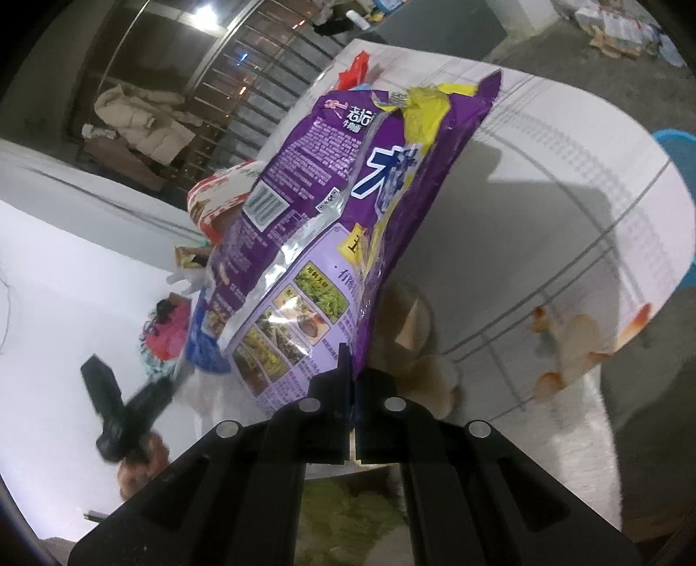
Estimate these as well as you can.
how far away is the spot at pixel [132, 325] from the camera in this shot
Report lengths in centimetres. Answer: 114.9 cm.
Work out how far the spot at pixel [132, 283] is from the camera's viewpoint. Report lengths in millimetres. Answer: 1046 mm.
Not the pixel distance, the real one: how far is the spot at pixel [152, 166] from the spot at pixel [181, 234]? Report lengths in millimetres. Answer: 803 mm.
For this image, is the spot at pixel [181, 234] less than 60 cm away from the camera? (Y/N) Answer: N.
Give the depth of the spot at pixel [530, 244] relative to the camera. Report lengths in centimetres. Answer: 9.1 cm.
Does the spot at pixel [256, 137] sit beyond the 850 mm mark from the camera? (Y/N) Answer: Y.
